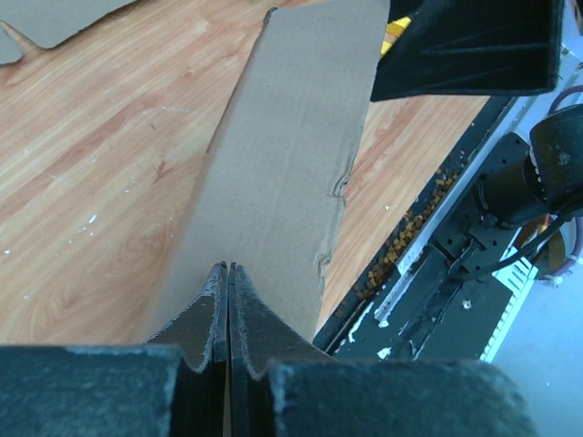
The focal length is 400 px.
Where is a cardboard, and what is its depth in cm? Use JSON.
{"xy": [265, 211], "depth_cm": 16.1}
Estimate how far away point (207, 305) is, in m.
0.103
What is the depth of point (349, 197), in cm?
40.9
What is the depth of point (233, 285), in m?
0.122
